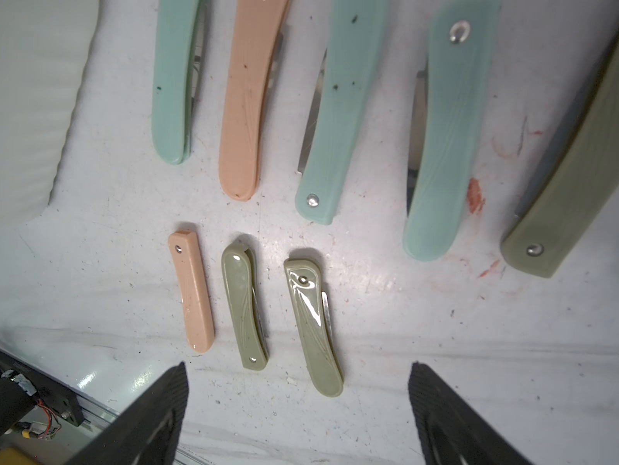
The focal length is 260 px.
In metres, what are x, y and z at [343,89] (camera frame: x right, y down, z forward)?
(0.014, -0.056, 0.110)

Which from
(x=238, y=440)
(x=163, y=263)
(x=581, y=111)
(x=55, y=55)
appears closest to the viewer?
(x=581, y=111)

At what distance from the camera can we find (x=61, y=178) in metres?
0.193

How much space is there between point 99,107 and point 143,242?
3.49 inches

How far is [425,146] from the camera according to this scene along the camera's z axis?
0.361 feet

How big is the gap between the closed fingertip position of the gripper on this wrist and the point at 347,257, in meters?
0.071

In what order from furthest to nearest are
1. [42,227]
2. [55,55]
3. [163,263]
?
1. [42,227]
2. [163,263]
3. [55,55]

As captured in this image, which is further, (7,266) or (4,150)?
(7,266)

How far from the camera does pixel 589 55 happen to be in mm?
94

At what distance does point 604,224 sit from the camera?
112 millimetres

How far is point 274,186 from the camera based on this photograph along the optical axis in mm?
146

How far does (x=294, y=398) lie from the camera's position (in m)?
0.210

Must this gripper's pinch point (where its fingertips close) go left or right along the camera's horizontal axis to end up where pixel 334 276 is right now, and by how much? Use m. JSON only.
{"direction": "right", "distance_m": 0.019}

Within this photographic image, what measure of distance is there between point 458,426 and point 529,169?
96 mm

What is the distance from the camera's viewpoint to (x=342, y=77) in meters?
0.108

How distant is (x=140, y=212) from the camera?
7.17 inches

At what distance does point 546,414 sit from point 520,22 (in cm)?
18.1

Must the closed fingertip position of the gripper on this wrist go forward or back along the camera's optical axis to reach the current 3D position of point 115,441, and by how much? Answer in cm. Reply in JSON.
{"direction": "back", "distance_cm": 3.6}

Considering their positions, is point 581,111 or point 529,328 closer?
point 581,111

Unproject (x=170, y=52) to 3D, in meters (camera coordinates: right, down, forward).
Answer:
(-0.069, -0.082, 0.125)

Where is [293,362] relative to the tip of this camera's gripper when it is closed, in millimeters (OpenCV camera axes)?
(-8, 41, 100)

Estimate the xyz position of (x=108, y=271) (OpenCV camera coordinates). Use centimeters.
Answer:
(-17.8, 3.2, 22.0)

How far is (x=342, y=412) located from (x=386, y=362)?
0.209ft

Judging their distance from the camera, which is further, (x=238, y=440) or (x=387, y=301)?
(x=238, y=440)

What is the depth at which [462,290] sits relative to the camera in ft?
0.453

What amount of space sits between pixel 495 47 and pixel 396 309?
11.9 centimetres

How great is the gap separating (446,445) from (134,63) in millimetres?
212
